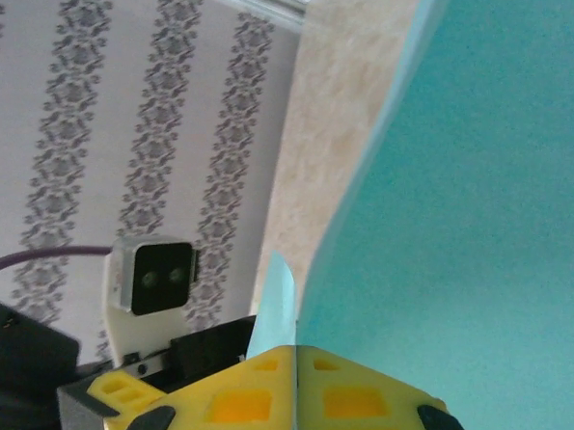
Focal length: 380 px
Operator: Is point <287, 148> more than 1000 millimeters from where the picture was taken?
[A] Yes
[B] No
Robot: [B]
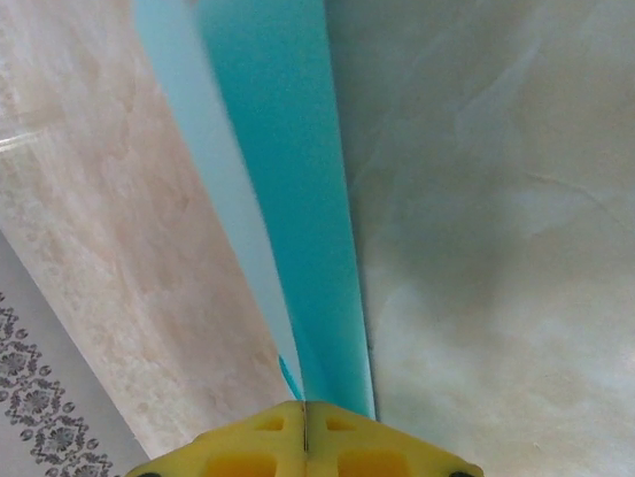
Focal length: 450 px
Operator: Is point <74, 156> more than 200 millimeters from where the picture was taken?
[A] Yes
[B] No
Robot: [A]
